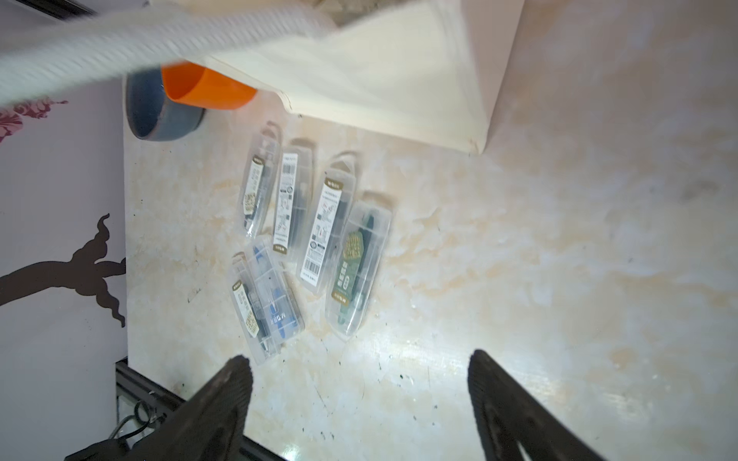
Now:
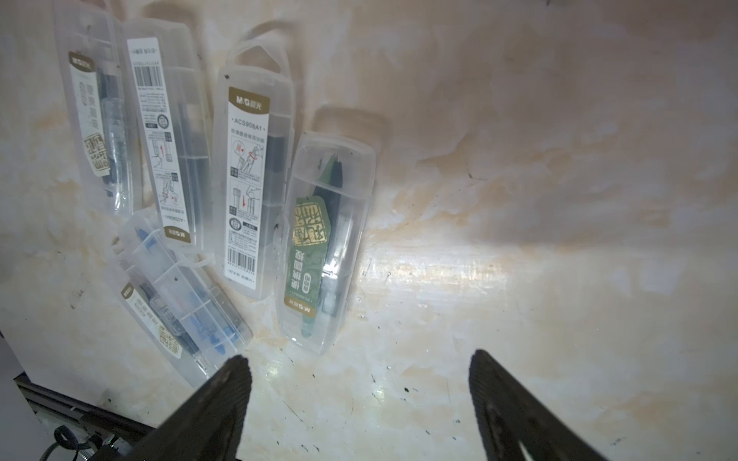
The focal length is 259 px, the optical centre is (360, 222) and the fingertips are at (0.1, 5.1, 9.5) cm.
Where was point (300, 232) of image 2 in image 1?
[347, 251]
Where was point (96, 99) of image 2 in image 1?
[259, 176]
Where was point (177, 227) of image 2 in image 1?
[280, 244]
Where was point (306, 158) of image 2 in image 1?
[356, 213]
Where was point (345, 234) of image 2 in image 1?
[371, 254]
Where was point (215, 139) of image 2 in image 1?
[312, 200]
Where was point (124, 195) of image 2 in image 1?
[254, 226]
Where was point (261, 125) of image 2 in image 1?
[337, 195]
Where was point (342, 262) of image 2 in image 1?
[368, 272]
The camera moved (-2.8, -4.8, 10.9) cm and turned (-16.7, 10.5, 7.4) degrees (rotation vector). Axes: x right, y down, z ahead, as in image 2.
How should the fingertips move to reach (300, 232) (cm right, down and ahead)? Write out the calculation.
Match in image 1: (347, 251)
Lens distortion: small
With the camera's turn undone = (347, 251) rotated by (16.7, -10.5, -7.4) degrees = (297, 179)
Parallax in y = 179 - 232 = -53 px
Pixels from centre = 179 - 222 = -43 px
Depth = (focal length * move down - pixels from centre * move ahead) / parallax = (259 * (-4.8) - (-43) * 10.9) / (-53) = (-1243.2 - (-468.7)) / (-53) = -774.5 / (-53) = 14.6 cm
Right of the camera = (x - centre x) * depth / focal length = (300 - 360) * 14.6 / 259 = -3.4 cm
Down from the camera = (y - centre y) * depth / focal length = (232 - 222) * 14.6 / 259 = 0.6 cm
Offset = (right, down, depth) - fingertips = (-3.4, 0.6, 14.6) - (0.1, 5.1, 9.5) = (-3.5, -4.5, 5.1) cm
Would the fingertips close on that exact spot? no
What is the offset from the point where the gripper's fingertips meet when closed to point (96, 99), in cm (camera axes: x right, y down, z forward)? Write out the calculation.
Match in image 1: (259, 176)
Lens distortion: small
With the camera's turn undone = (259, 176) rotated by (16.7, -10.5, -7.4) degrees = (173, 102)
Parallax in x = 173 - 96 = 77 px
Pixels from centre = 173 - 360 = -187 px
Depth = (focal length * move right - pixels from centre * move ahead) / parallax = (259 * (-2.8) - (-187) * 10.9) / 77 = (-725.2 - (-2038.3)) / 77 = 1313.1 / 77 = 17.1 cm
Right of the camera ≈ -17.5 cm
Down from the camera ≈ -7.6 cm
Offset = (right, down, depth) - fingertips = (-17.5, -7.6, 17.1) - (0.1, 5.1, 9.5) = (-17.6, -12.7, 7.6) cm
Would the fingertips close on that exact spot? no
